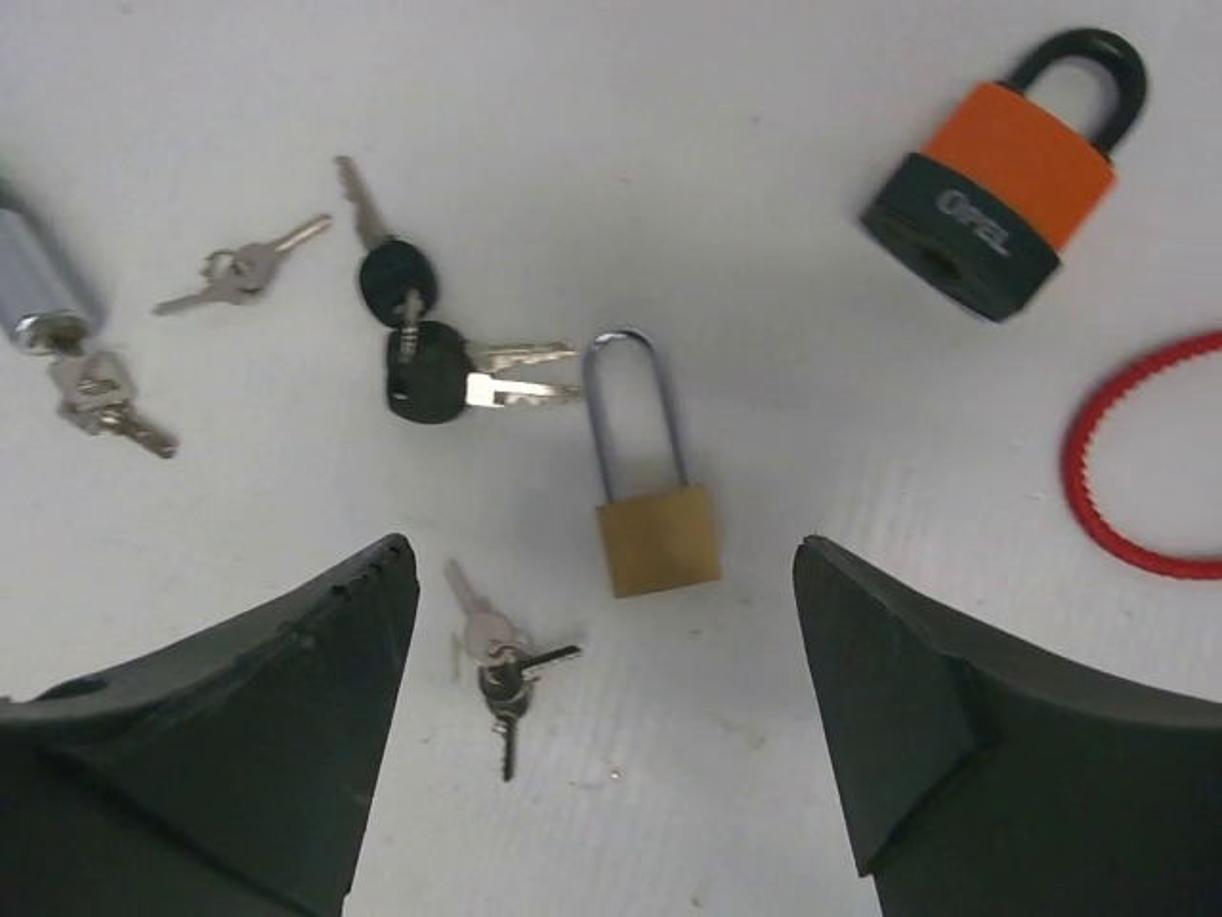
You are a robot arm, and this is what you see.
When handing tools across in bottom-to-top image order, which of the brass padlock @ 659,535 or the thin silver key @ 371,228 passes over first? -> The brass padlock
Scanning the image left to right, which of the thin silver key @ 371,228 or the orange padlock @ 978,211 would the arm reach last? -> The orange padlock
Of the left or right border of the picture, which does the thin silver key @ 371,228 sit nearer to? -> Left
Suppose the robot is aiming for the small key @ 443,383 but is positioned above the orange padlock @ 978,211 by mistake. To fix this, should it move right or left? -> Left
To push the brass padlock @ 659,535 away from the small key @ 443,383, should I put my hand on the right or left side of the brass padlock @ 659,535, as seen from the camera? -> Left
